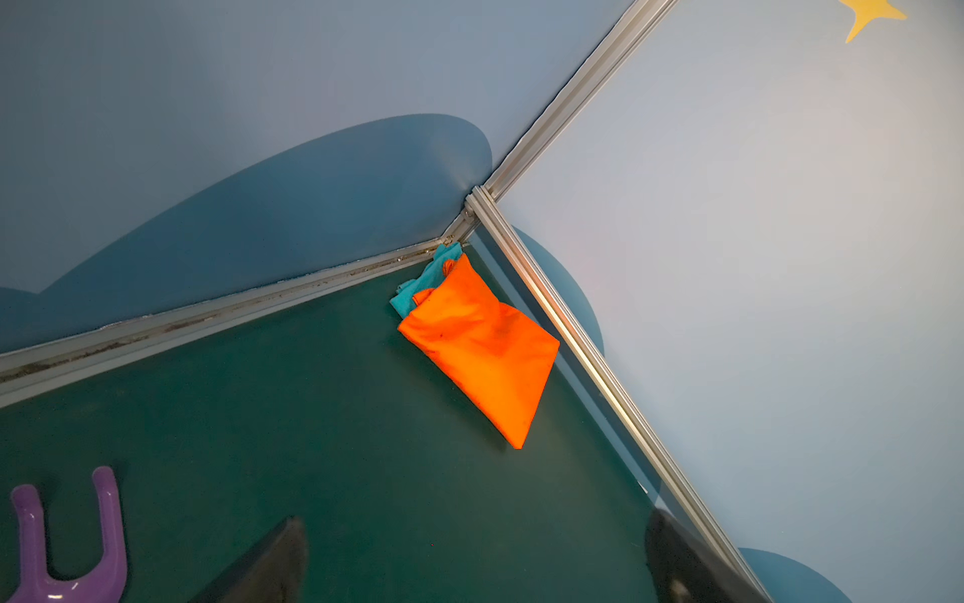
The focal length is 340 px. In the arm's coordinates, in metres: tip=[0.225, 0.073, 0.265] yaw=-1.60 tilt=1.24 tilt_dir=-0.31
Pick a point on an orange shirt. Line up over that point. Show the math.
Orange shirt: at (480, 344)
Spot straight below the gripper: (255, 572)
Offset right in the image ≈ 0.176 m
Offset up in the image ≈ 0.236 m
Image right, in the arm's axes = (cos(yaw), sin(yaw)) = (cos(-1.60), sin(-1.60)) = (-0.029, -1.000)
Image up, in the arm's axes = (-sin(yaw), cos(yaw)) = (1.000, -0.029)
Move = offset right × image right + offset up × image up = 0.176 × (-0.029, -1.000) + 0.236 × (1.000, -0.029) = (0.231, -0.183) m
New position = tip + move = (0.225, 0.073) + (0.231, -0.183) = (0.456, -0.110) m
Distance to move = √(0.231² + (-0.183)²) = 0.295 m
Lined up to begin with (within 0.02 m)? 0.295 ≥ 0.02, so no
